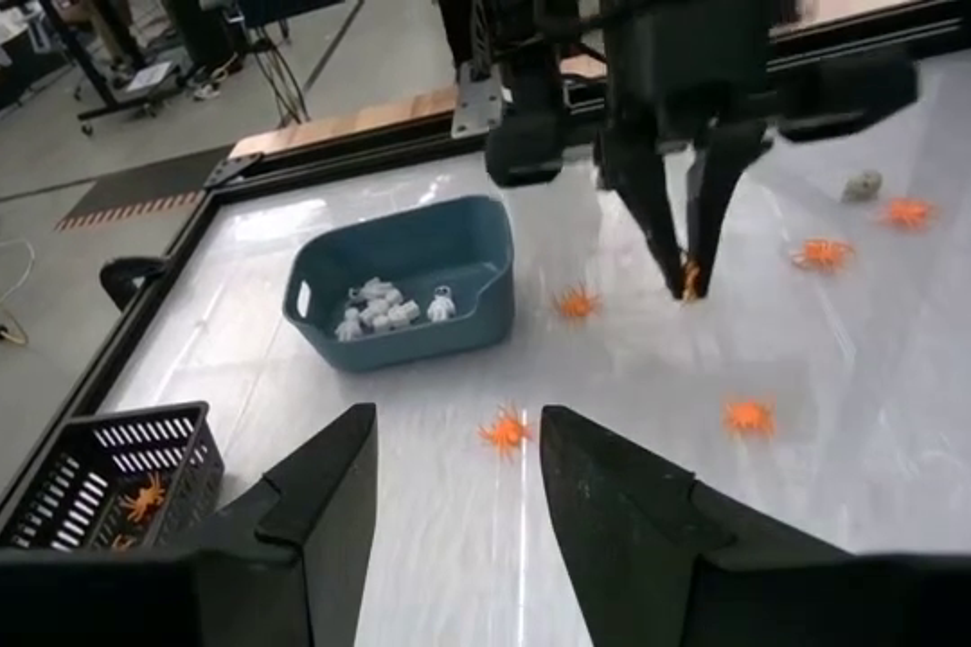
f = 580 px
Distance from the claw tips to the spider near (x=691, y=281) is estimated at 0.23m.
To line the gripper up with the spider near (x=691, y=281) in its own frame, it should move 0.13m to the right and 0.02m down.
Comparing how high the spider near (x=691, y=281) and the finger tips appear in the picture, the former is higher.
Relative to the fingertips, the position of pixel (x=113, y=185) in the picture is higher.
